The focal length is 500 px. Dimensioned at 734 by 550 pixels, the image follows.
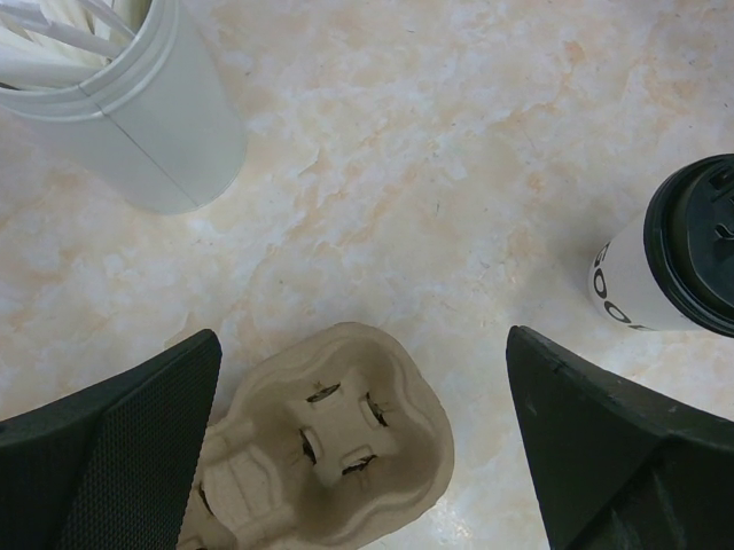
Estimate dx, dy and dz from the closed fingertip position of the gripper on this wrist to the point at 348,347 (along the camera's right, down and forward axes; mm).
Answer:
(-9, 19, 115)

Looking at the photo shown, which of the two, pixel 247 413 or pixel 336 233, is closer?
pixel 247 413

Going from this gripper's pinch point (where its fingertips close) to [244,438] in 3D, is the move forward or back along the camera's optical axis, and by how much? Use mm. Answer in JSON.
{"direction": "forward", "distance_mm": 104}

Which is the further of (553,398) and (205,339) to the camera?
(205,339)

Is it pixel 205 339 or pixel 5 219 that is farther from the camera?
pixel 5 219

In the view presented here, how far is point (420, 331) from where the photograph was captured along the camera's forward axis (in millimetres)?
334

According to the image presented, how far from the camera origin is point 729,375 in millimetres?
327

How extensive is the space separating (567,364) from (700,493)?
0.047m

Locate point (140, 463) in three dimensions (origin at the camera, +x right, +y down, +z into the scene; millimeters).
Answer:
(-44, 37, 95)

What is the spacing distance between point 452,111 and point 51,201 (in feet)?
0.988

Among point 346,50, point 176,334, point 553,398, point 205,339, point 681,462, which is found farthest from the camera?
point 346,50

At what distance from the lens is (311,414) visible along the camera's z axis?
0.290 m

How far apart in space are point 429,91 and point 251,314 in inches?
8.28

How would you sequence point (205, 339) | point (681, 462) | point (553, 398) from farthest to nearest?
point (205, 339)
point (553, 398)
point (681, 462)

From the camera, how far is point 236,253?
0.346 m

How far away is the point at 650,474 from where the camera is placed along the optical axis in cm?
7.5

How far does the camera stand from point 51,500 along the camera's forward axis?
0.223ft

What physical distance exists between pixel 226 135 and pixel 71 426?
0.899 feet

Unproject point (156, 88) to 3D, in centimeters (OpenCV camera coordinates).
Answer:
(-10.1, -8.9, 23.5)

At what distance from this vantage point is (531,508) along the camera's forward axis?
31.1 centimetres

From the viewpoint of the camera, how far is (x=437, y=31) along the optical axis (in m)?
0.383

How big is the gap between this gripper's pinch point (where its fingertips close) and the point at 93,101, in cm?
16.6

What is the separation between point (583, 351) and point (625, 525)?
269 millimetres

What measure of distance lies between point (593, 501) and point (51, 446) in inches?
3.65

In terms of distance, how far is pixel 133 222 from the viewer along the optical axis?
35.2 cm

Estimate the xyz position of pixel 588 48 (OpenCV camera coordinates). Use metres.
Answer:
(0.170, -0.174, 0.379)

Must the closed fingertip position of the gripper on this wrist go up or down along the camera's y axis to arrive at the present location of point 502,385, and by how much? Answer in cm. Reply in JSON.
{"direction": "down", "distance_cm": 5.3}
